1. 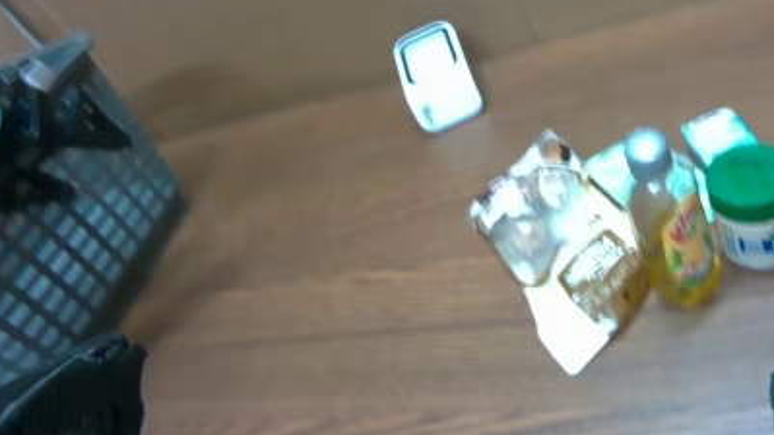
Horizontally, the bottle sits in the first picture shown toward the right.
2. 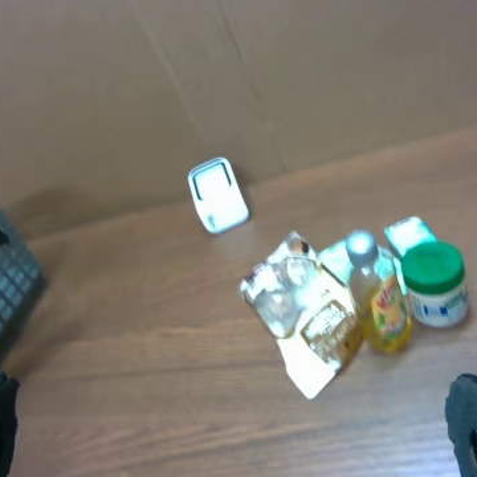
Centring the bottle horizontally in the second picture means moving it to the left.
